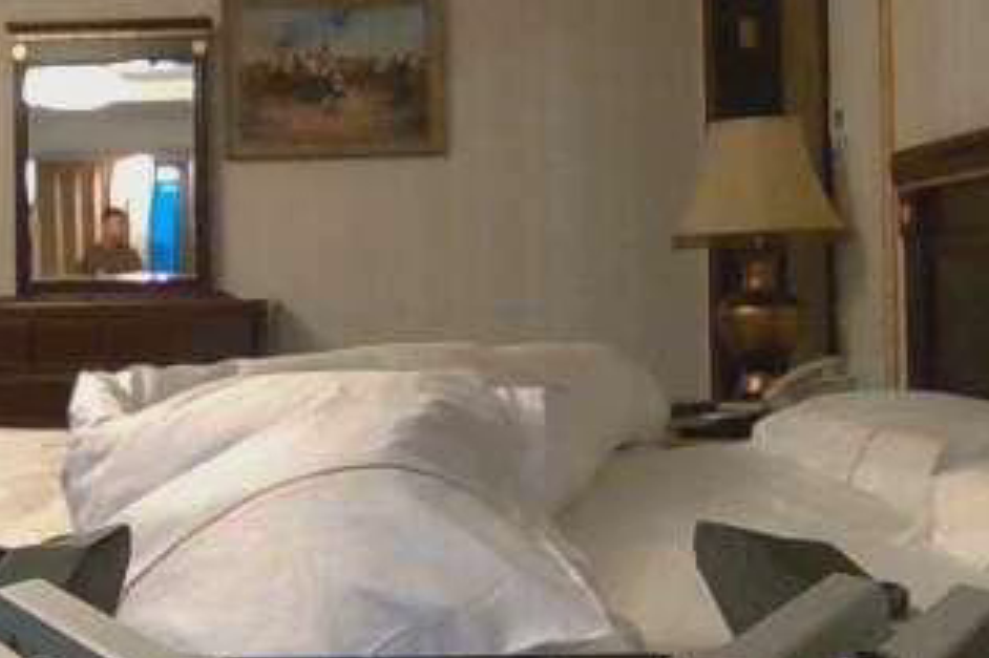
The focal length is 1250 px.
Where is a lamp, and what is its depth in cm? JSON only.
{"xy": [760, 193], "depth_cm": 288.4}
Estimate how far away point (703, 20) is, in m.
4.168
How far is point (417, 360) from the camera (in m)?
1.583
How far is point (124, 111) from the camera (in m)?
4.211
